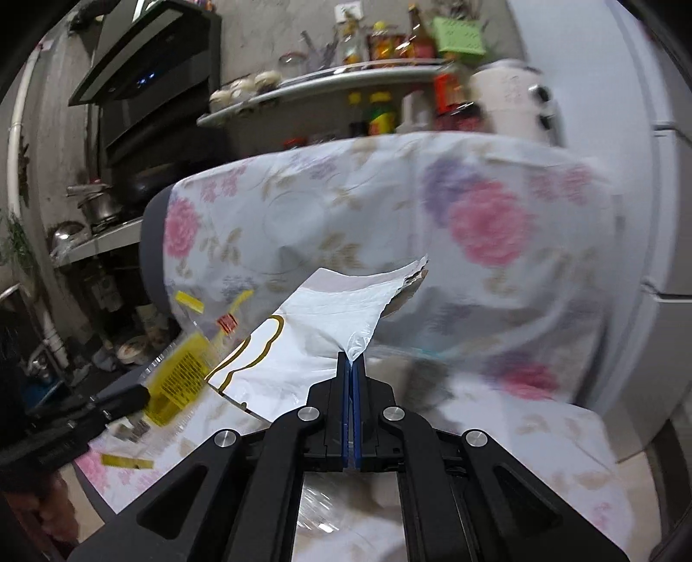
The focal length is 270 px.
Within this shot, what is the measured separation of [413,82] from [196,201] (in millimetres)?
647

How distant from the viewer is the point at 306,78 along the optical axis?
1.828 ft

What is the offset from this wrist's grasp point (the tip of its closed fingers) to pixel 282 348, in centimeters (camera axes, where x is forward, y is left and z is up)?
(3.6, 4.3, 0.2)

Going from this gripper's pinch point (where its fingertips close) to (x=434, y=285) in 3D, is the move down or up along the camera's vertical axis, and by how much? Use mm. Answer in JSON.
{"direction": "up", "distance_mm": 49}

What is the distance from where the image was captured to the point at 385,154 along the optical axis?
1.025ft

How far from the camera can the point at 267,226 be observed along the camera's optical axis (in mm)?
348

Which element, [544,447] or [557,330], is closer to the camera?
[544,447]

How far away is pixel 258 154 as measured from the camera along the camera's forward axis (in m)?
0.801

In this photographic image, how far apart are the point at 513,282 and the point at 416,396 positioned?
206 mm

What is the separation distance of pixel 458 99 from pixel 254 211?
476 mm

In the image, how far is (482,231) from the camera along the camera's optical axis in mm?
295

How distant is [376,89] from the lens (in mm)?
599

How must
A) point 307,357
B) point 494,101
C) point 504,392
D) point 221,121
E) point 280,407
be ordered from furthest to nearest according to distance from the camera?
point 221,121, point 494,101, point 504,392, point 307,357, point 280,407

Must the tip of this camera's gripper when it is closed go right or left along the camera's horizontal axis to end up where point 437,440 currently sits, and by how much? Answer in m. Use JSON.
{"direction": "right", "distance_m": 0.025}

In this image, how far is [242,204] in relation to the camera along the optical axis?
0.360 meters

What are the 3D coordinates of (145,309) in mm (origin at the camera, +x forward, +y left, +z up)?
(989, 951, -68)

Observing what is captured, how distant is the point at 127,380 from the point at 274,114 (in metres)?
0.869

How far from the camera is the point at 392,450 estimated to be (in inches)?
2.71

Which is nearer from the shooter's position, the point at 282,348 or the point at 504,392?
the point at 282,348

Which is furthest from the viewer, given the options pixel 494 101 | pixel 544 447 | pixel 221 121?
pixel 221 121

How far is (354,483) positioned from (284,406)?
0.174 m

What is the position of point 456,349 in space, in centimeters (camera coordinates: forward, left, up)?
(35.2, -15.4, -7.8)

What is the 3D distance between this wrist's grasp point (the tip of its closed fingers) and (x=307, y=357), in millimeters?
34

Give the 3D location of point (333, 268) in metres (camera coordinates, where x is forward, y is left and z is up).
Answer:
(0.342, 0.019, 0.033)

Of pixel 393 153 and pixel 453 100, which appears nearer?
pixel 393 153

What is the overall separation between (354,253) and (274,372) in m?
0.214

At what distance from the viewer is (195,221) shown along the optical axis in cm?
39.9
